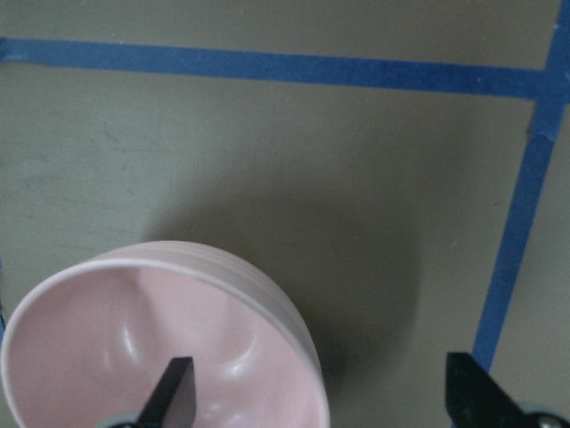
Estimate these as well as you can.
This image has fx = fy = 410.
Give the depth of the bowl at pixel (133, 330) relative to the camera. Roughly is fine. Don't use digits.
twenty centimetres

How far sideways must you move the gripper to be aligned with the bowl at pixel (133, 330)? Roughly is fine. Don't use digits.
left by nine centimetres

